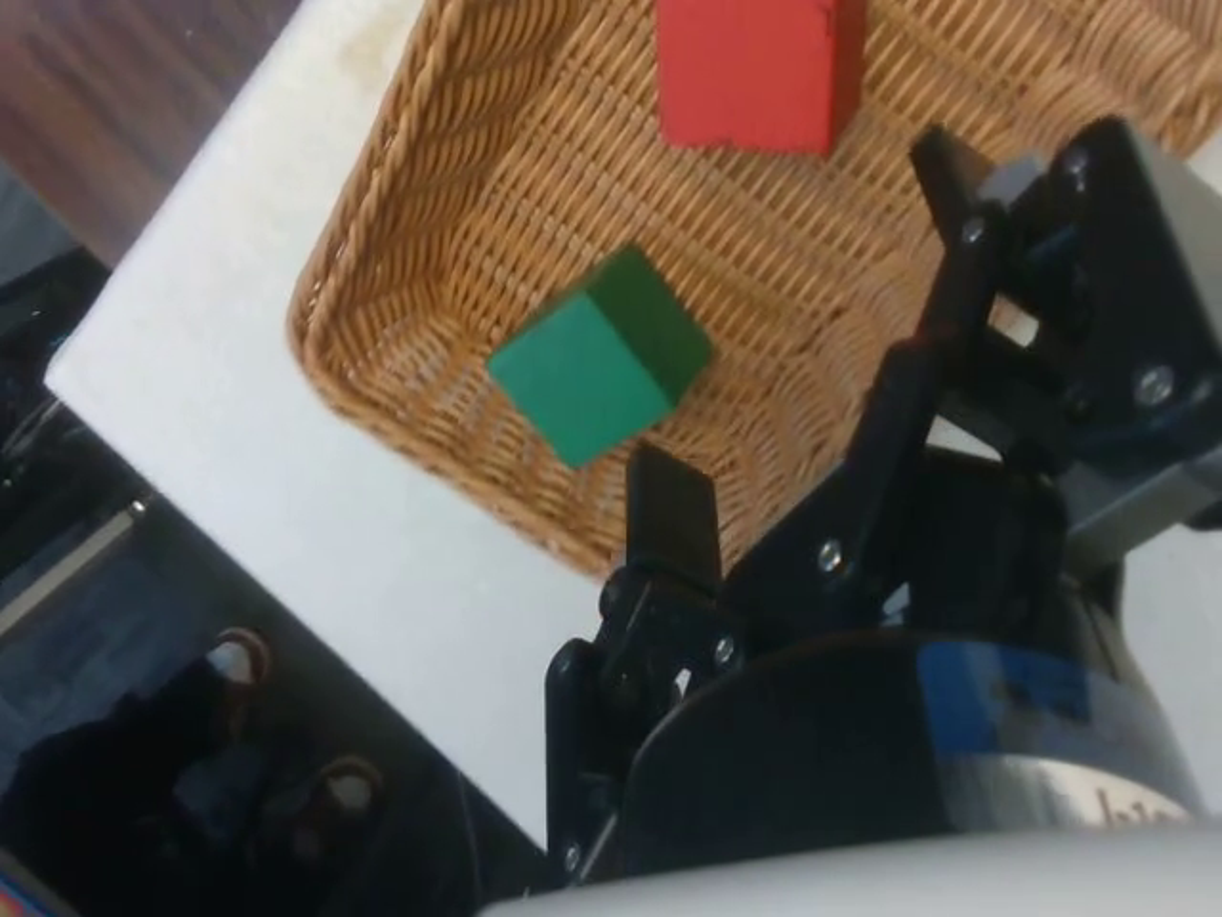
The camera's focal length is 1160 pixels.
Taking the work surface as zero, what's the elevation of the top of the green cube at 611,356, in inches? 2.7 inches
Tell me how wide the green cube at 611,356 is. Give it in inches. 2.6 inches
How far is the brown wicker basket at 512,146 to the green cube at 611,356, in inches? 3.5 inches
